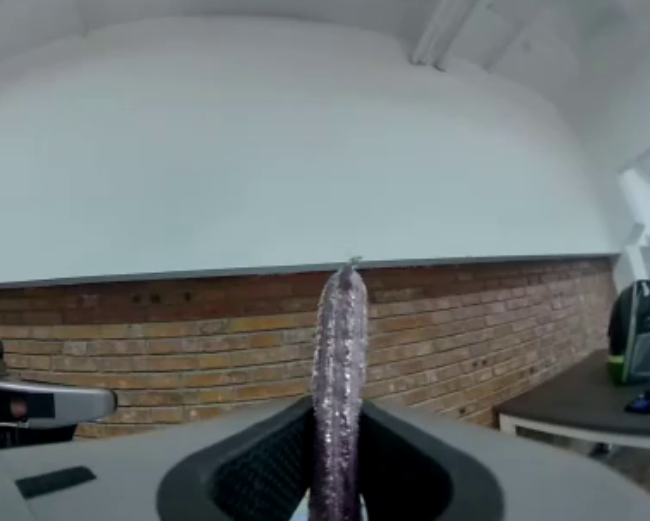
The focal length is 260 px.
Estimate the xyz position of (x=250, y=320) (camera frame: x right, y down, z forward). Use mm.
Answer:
(-259, 206, 879)

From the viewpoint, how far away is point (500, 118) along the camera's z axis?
1421 millimetres

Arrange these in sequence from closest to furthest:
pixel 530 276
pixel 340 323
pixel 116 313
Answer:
pixel 340 323 → pixel 116 313 → pixel 530 276

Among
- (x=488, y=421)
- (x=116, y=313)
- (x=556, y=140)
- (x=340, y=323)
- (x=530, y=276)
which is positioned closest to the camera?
(x=340, y=323)

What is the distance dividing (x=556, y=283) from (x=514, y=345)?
1.946ft

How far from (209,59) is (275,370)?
1.43 m

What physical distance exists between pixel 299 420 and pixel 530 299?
1578 mm

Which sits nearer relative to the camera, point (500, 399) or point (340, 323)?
point (340, 323)

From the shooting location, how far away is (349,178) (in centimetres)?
97.9

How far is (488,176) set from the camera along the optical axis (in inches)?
46.50

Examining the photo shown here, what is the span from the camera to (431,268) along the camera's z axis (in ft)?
3.60

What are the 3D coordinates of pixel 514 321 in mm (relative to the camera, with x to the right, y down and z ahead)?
(954, 302, 1114)

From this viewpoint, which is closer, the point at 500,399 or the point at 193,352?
the point at 193,352

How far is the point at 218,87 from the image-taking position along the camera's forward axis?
100.4cm

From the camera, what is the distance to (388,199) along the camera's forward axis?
0.99 meters

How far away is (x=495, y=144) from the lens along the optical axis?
4.259ft

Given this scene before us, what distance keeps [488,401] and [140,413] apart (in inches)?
54.52

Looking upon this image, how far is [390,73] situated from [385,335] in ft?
4.59

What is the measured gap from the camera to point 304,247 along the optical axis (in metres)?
0.85

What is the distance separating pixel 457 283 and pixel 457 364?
36.1cm

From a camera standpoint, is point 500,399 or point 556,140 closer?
point 500,399

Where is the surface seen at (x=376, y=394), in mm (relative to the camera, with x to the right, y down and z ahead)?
(188, 491, 879)

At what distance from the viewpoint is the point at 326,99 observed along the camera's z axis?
43.35 inches
